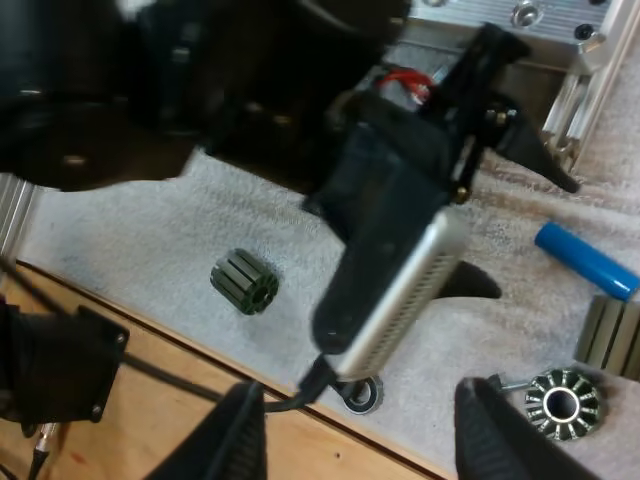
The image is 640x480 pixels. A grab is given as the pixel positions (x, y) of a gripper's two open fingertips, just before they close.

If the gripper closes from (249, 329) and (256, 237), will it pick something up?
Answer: Yes

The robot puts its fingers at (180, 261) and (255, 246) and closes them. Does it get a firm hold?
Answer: No

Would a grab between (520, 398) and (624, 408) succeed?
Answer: Yes

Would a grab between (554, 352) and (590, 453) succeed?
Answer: Yes

